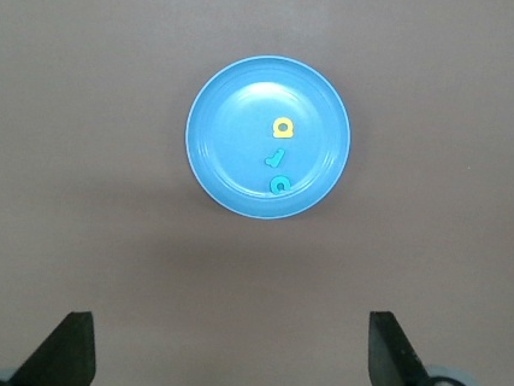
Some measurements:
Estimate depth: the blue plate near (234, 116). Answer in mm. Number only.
574
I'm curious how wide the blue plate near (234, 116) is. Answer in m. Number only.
0.198
